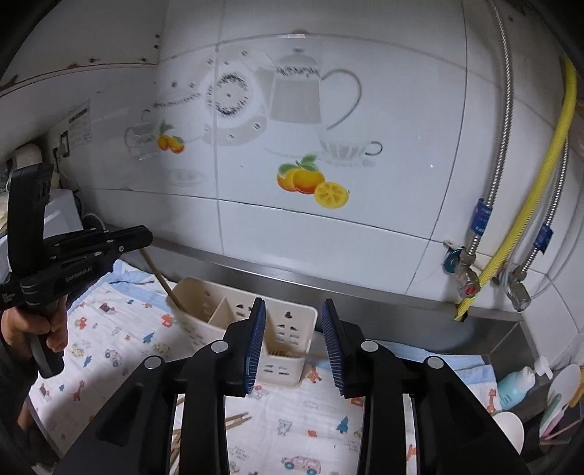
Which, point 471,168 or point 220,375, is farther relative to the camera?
point 471,168

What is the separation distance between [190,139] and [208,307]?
0.266 m

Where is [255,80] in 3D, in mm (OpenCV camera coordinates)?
(-46, -216, 228)

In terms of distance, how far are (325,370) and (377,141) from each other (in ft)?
1.157

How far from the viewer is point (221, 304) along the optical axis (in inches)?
11.70

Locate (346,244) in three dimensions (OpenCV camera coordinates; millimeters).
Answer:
(81, -6, 323)

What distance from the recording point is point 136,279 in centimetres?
44.7

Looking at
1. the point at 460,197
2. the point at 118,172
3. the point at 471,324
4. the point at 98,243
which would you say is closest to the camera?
the point at 98,243

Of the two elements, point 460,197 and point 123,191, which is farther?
point 123,191

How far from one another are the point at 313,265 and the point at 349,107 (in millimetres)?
241

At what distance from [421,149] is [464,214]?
0.372 ft

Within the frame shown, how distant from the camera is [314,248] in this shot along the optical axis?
1.122 ft

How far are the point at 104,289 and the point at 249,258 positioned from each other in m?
0.415

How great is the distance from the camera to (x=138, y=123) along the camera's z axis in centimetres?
29.5

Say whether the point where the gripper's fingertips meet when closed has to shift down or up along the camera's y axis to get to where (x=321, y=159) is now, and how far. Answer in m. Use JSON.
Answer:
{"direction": "up", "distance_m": 0.150}

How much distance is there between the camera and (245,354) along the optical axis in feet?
0.241

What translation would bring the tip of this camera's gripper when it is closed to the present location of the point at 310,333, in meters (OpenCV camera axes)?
(0.023, 0.072, 0.145)

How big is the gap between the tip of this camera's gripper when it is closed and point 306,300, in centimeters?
24.6

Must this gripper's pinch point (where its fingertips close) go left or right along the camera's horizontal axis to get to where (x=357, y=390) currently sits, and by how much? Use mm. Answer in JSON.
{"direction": "right", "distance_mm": 22}

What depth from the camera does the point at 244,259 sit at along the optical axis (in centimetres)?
39.3

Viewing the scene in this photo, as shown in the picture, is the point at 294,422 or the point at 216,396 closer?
the point at 216,396

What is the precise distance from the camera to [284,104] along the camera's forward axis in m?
0.239

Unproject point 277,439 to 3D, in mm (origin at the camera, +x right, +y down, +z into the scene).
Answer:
(-19, 270, 233)

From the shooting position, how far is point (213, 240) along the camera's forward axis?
0.390 metres

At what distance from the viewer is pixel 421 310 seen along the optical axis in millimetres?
321

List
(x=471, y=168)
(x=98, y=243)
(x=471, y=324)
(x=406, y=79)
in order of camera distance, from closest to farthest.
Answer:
1. (x=98, y=243)
2. (x=406, y=79)
3. (x=471, y=168)
4. (x=471, y=324)

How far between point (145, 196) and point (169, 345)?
0.298 metres
